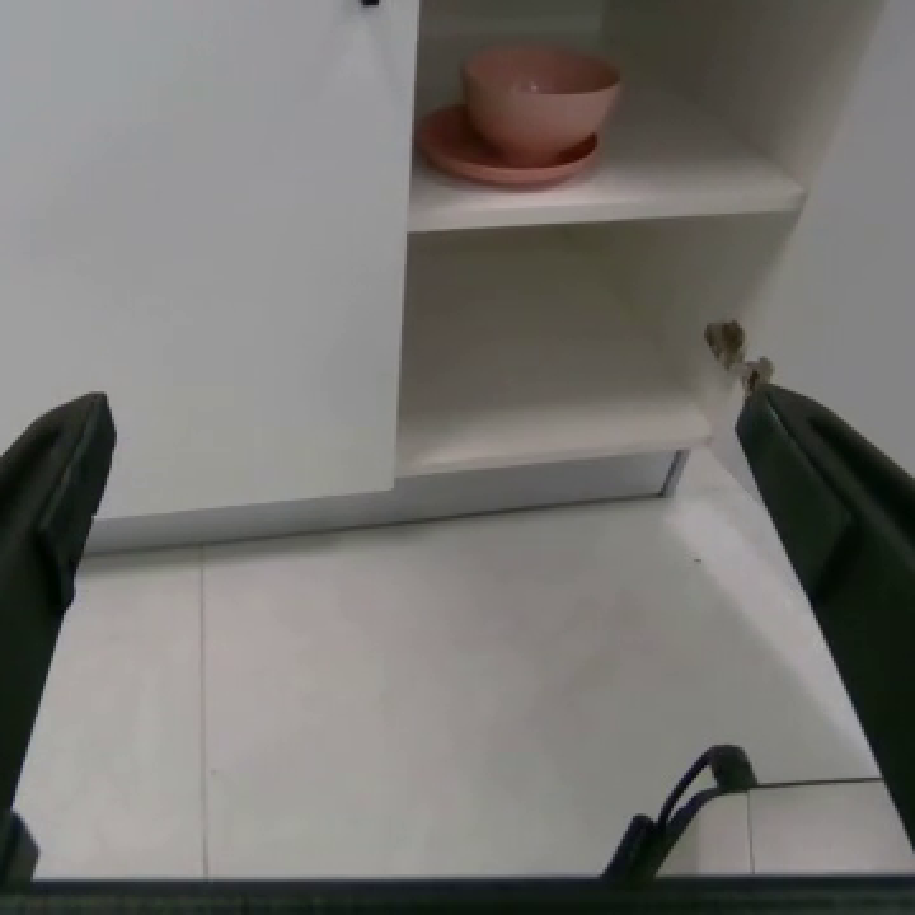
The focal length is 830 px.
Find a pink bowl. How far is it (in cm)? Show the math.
Pixel: (524, 125)
Endpoints: (466, 105), (613, 105)
Size in the image = 613 − 466 = 147 px
Physical size ≈ 12.7 cm
Distance = focal length × physical size ÷ size in the image = 830 × 12.7 ÷ 147 = 71.7 cm
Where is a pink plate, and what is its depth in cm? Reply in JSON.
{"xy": [458, 151], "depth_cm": 74.9}
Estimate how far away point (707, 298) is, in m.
0.890
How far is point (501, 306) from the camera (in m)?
1.048
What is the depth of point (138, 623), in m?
0.853
